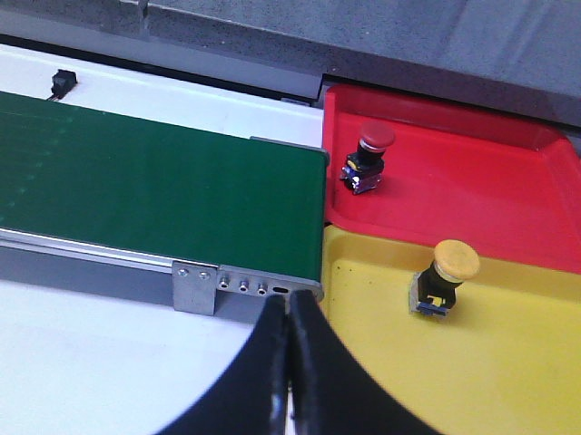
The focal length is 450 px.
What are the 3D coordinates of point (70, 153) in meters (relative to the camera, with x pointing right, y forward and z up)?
(-0.183, 0.379, 0.045)

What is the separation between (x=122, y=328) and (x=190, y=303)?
0.056 m

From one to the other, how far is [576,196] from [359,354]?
0.349 meters

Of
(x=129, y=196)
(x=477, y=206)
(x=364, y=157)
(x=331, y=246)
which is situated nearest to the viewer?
(x=129, y=196)

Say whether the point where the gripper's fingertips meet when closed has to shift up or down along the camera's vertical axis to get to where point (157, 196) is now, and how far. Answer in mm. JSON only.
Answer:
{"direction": "up", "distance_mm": 41}

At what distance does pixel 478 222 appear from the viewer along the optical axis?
500 mm

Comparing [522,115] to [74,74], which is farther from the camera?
[522,115]

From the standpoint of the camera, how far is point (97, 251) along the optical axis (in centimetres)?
32.6

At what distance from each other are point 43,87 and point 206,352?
394 mm

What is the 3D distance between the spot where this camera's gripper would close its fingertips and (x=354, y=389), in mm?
46

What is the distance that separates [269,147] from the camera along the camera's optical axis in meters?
0.425

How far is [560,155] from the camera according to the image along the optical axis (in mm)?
577

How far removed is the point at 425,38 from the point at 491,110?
12.7 cm

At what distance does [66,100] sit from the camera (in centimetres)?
53.3

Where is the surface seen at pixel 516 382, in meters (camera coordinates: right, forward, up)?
(0.192, 0.377, -0.147)

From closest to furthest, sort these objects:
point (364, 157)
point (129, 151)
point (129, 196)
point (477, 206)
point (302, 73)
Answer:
point (129, 196), point (129, 151), point (364, 157), point (477, 206), point (302, 73)

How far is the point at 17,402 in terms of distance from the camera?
310 millimetres

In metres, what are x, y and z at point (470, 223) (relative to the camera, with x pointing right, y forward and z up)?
(0.203, 0.497, -0.018)

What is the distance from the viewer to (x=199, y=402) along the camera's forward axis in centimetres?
6.8

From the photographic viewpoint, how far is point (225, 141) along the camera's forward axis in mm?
420

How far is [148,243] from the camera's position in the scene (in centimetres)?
33.2

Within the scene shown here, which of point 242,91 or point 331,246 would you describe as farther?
point 242,91

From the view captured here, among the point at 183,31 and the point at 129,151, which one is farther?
the point at 183,31

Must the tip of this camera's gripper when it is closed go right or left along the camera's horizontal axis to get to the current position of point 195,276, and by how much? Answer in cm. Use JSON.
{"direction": "left", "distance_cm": 7.2}

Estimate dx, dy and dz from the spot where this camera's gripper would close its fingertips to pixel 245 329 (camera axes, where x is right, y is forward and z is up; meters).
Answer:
(-0.038, 0.258, -0.071)

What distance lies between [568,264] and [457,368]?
0.162 meters

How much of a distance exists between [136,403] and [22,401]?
3.01 inches
